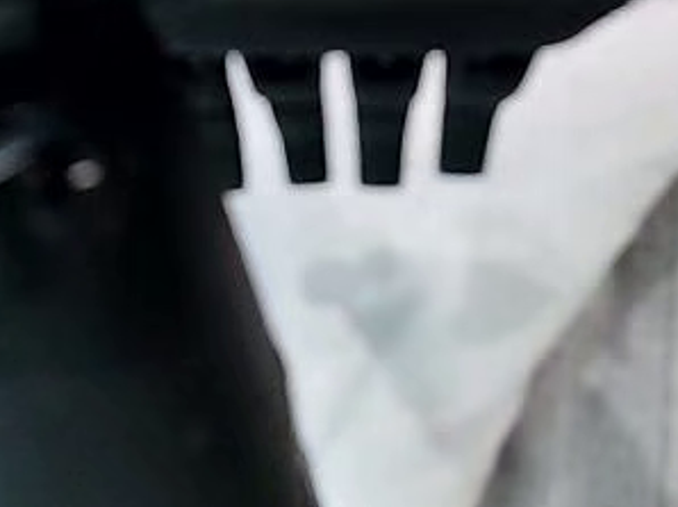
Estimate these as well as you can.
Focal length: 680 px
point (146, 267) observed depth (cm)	7
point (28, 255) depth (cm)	6
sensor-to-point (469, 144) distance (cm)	13
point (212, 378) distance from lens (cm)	8
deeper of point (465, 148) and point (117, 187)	point (465, 148)
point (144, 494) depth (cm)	8
